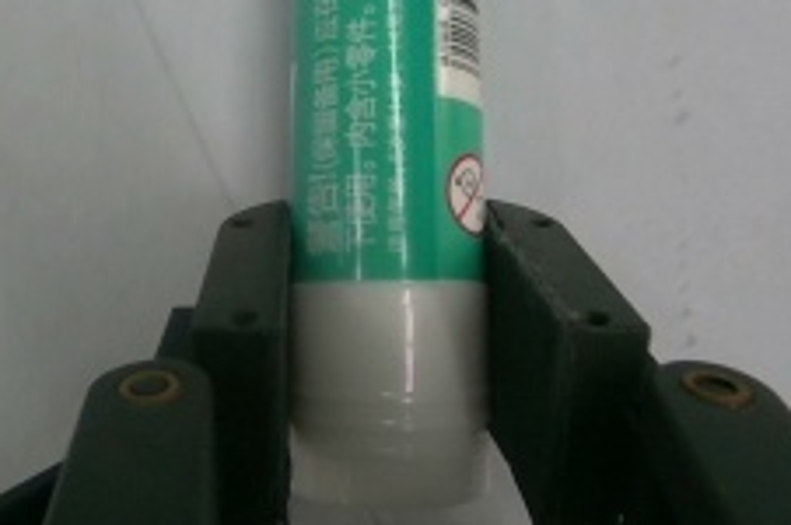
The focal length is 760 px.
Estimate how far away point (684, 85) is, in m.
0.120
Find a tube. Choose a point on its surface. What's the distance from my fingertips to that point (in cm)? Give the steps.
Where the fingertips would meet: at (376, 281), depth ~ 11.2 cm
Tube: at (386, 78), depth ~ 7.9 cm
Forward = object depth - fingertip depth = 7.9 - 11.2 = -3.3 cm
Right of the fingertips ~ -0.2 cm
Down from the fingertips ~ -2.3 cm
Distance = sqrt(forward**2 + right**2 + down**2) = sqrt((-3.3)**2 + (-0.2)**2 + (-2.3)**2) = 4.0 cm
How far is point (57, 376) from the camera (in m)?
0.116
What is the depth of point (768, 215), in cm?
11.9
